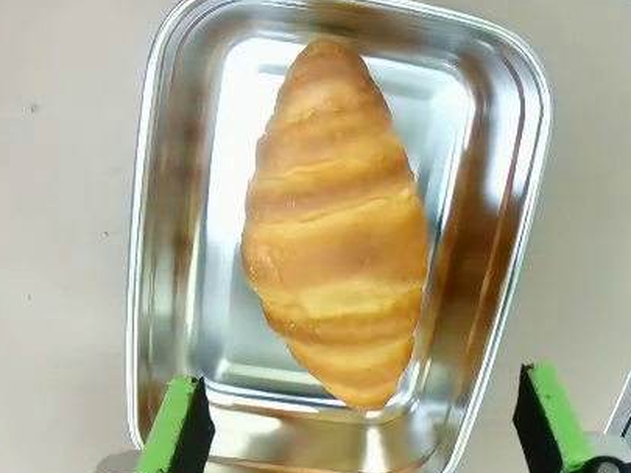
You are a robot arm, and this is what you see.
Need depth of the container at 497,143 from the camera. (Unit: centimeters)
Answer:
19.3 cm
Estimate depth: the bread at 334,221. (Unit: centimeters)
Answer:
18.0 cm
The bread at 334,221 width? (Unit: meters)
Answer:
0.063 m
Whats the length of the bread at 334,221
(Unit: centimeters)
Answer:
12.2 cm
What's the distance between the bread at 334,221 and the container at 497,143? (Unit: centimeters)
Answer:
6.6 cm
